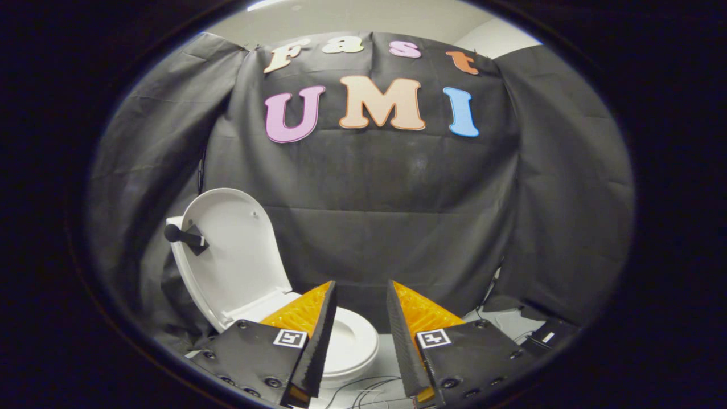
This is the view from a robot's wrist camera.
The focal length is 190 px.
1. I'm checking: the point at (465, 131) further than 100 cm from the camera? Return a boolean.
false
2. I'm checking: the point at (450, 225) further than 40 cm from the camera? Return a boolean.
true
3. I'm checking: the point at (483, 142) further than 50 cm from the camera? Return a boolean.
true
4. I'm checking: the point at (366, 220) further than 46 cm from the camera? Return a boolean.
true
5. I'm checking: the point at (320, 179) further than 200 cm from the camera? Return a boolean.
false
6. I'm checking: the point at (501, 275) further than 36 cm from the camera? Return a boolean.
true
